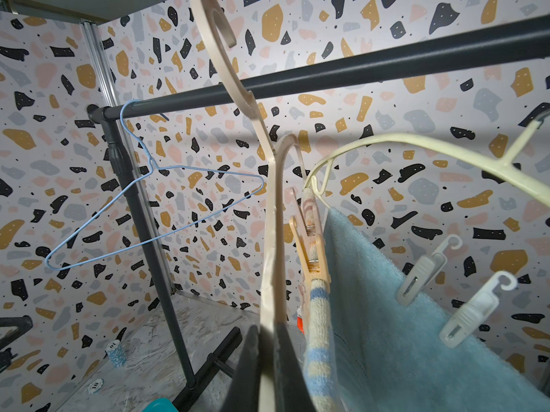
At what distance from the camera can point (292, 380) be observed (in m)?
0.065

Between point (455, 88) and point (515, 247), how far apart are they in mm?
330

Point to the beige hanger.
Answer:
[269, 250]

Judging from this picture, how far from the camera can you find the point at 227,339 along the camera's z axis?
73.2 cm

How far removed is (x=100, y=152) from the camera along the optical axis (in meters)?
0.755

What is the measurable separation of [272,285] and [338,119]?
51.9 cm

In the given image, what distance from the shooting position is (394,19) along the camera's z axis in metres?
0.447

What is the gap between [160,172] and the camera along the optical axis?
81.6 centimetres

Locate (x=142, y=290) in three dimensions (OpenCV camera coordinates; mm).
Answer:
(-542, 324, 927)

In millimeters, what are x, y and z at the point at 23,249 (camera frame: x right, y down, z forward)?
(-683, 111, 602)

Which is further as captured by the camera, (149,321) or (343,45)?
(149,321)

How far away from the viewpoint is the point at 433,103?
1.517ft

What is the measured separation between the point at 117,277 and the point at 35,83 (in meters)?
0.607

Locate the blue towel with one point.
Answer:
(388, 303)

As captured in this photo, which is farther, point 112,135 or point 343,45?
point 343,45

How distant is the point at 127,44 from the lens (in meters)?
0.674

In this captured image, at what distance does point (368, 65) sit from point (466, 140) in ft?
1.420

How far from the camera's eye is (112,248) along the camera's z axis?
811 mm
